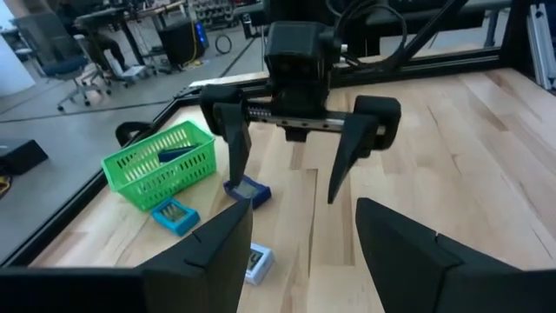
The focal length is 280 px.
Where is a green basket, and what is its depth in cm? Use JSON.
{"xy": [148, 181], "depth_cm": 37.6}
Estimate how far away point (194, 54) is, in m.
4.284
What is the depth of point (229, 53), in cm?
437.1
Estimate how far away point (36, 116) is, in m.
3.831
